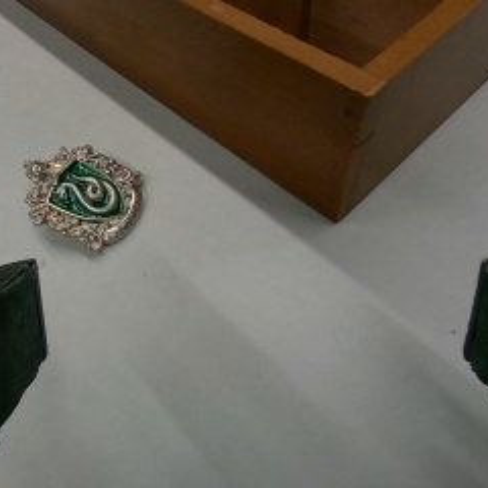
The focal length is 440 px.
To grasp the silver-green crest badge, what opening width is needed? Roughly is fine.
4 centimetres
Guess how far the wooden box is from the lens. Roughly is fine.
10 centimetres
